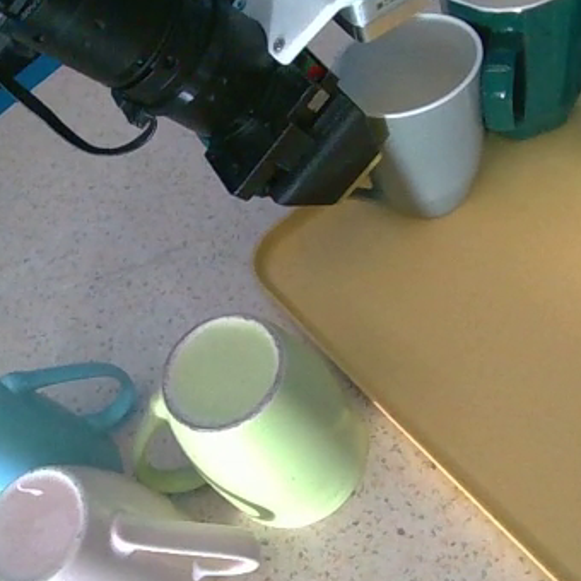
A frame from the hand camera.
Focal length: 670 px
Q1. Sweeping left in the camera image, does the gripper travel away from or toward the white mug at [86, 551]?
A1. toward

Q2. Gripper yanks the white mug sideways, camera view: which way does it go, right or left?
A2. right

